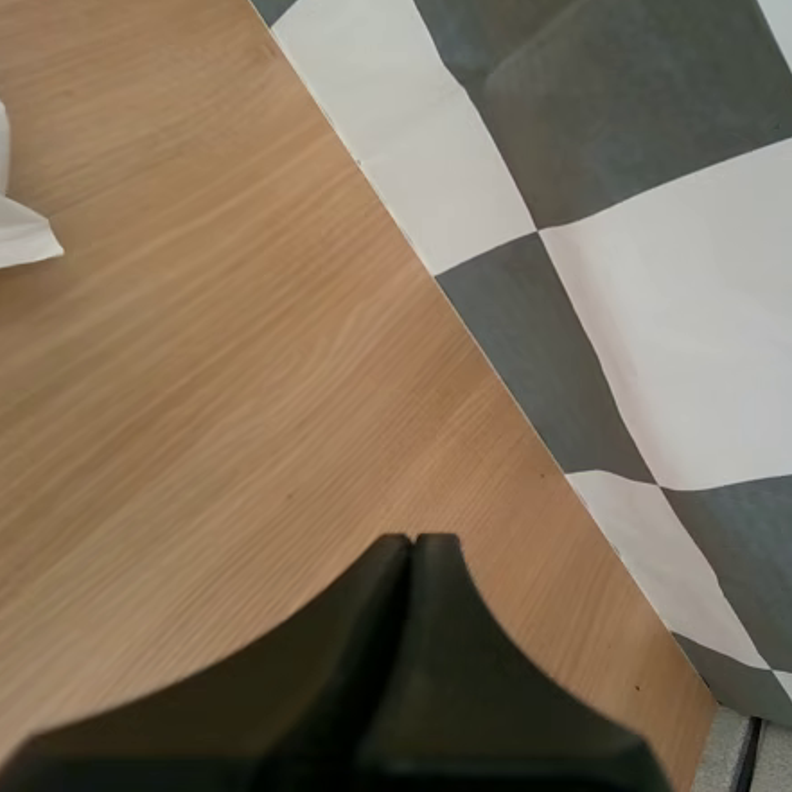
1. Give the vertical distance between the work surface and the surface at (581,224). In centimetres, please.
11.3
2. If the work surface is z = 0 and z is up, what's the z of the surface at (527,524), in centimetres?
0.0
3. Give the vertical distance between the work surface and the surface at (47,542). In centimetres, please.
0.0
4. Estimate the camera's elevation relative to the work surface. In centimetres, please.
30.1
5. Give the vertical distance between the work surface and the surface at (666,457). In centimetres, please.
9.1
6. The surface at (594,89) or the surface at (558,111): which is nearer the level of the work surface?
surface at (558,111)
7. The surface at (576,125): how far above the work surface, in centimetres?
13.7
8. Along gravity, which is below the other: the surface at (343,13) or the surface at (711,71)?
surface at (343,13)
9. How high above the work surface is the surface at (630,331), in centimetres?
11.0
